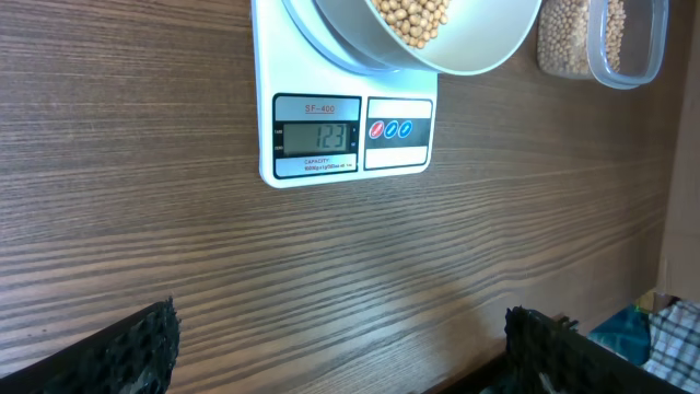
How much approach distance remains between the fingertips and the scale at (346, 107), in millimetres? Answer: 183 millimetres.
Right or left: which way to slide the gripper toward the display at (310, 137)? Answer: Left.
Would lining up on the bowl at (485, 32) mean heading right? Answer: Yes.
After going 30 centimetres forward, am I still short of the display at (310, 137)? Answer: No.
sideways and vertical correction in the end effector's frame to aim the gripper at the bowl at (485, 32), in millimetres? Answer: 90 millimetres right / 68 millimetres up.
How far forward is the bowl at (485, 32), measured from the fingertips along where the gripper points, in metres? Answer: 0.19 metres.
